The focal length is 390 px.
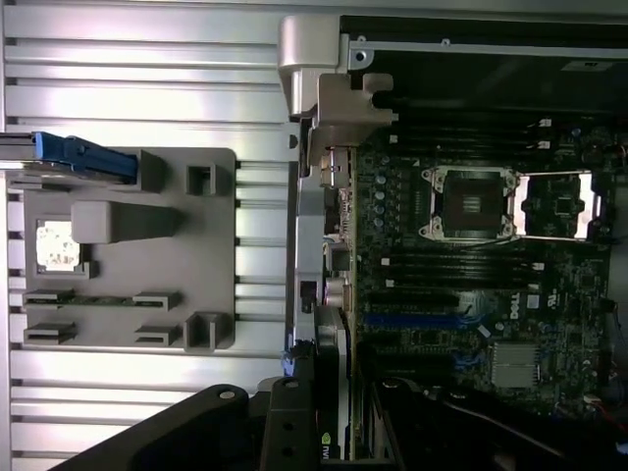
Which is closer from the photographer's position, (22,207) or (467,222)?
(467,222)

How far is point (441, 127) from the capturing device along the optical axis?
0.373 metres

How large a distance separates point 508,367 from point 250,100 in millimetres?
376

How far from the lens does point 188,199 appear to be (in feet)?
1.309

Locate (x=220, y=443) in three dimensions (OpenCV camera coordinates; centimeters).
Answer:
(-2.3, 5.0, 9.5)

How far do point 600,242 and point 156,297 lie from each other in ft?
1.458

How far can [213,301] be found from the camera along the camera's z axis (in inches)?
16.02

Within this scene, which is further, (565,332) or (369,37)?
(565,332)

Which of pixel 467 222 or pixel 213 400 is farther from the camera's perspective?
pixel 467 222

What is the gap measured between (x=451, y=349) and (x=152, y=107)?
394 mm

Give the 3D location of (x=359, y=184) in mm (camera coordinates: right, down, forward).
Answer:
(46, -55, 380)

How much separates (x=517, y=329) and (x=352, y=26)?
1.070 ft

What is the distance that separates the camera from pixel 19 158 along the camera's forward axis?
0.246 metres

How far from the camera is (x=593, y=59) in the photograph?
0.239 meters

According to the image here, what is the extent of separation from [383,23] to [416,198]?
7.37 inches

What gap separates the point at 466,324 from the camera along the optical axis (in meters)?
0.385

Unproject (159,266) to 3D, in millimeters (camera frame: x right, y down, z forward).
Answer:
(-161, 27, 404)

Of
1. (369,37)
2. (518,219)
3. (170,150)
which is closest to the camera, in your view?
(369,37)

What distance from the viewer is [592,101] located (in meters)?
0.341

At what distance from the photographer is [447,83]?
0.989 ft

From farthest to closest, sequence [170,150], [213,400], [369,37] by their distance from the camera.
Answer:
[170,150]
[369,37]
[213,400]

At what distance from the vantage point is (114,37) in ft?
1.285

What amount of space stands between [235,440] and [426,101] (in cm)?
34.3
